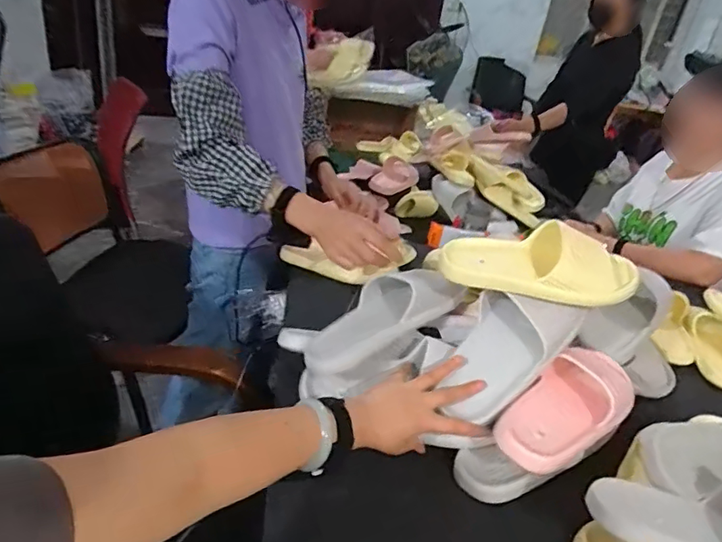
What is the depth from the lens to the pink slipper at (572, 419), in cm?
62.7
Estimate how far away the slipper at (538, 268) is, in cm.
64.2
